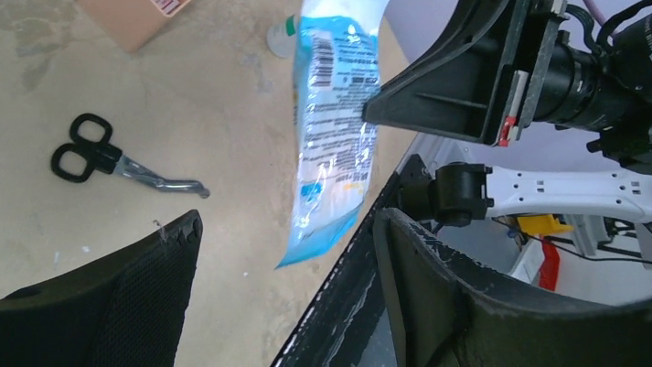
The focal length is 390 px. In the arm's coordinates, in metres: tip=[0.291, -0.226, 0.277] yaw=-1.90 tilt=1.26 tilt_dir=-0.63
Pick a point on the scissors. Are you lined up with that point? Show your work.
Scissors: at (103, 156)
Going straight down, the gripper lands at: (93, 248)
Gap right in the picture ≈ -0.006 m, ignoring height (the point only appears right of the landing spot because of the viewpoint)
Gap up in the picture ≈ 0.078 m
Picture right, in the arm's axes = (cos(yaw), sin(yaw)) = (cos(-1.90), sin(-1.90)) = (-0.323, -0.946)
Picture up, in the arm's axes = (-sin(yaw), cos(yaw)) = (0.946, -0.323)
Move = gap right * picture right + gap up * picture up = -0.006 * (-0.323, -0.946) + 0.078 * (0.946, -0.323) = (0.076, -0.020) m
Target = tip + move = (0.291, -0.226) + (0.076, -0.020) = (0.367, -0.246) m
Length of the move = sqrt(0.076^2 + (-0.020)^2) = 0.079 m
Lined up (within 0.02 m)? 0.079 >= 0.02, so no
